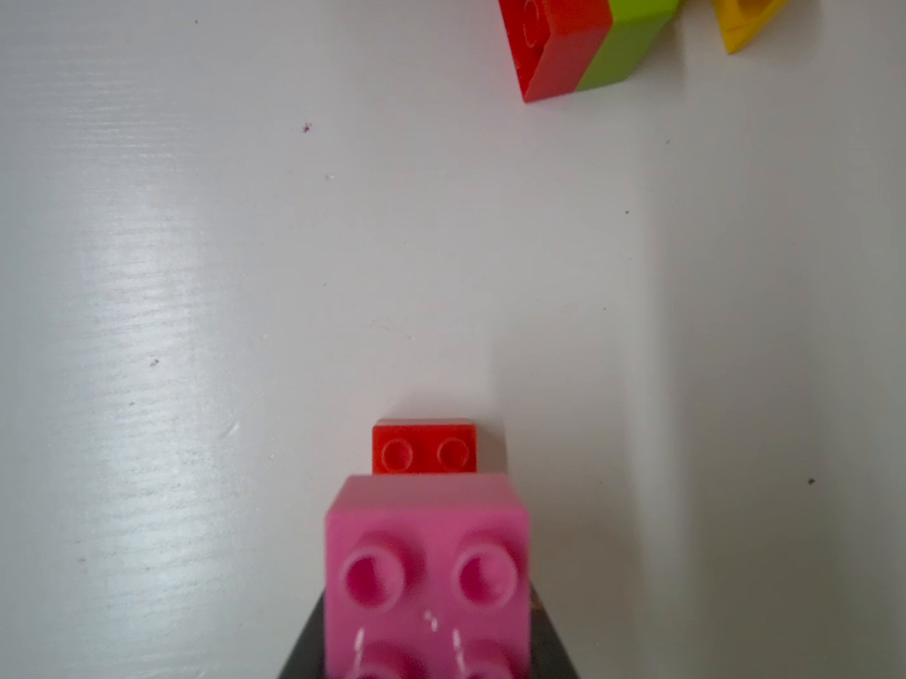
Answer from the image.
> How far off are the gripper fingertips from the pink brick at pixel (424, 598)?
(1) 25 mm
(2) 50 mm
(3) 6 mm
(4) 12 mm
(1)
